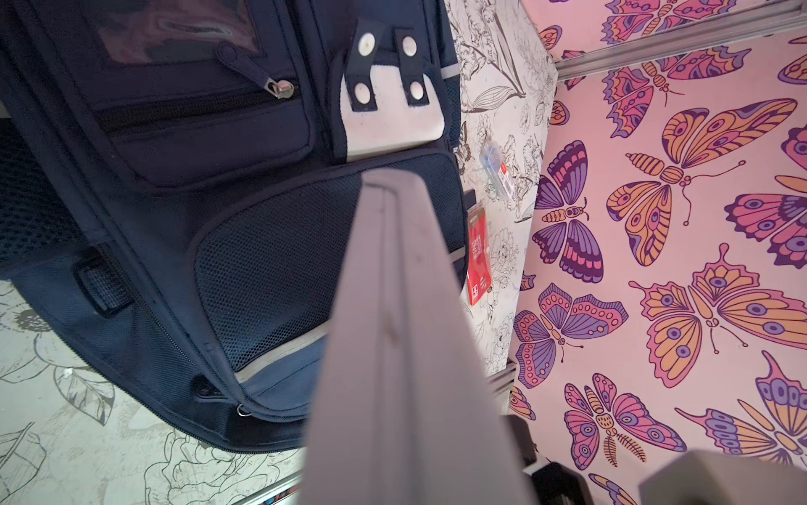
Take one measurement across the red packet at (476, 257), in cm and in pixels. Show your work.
True size ≈ 17.1 cm
Edges: (473, 206), (480, 297)
Size in the image = sqrt((480 - 473)^2 + (297 - 206)^2) = 91 px
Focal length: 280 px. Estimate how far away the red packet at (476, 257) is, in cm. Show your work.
Distance from the camera = focal length * true size / size in the image = 280 * 17.1 / 91 = 52.6 cm
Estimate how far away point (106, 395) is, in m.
0.203
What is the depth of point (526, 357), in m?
0.757
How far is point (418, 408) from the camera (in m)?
0.061
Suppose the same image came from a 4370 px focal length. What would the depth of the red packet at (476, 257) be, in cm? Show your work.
Distance from the camera = focal length * true size / size in the image = 4370 * 17.1 / 91 = 821.2 cm
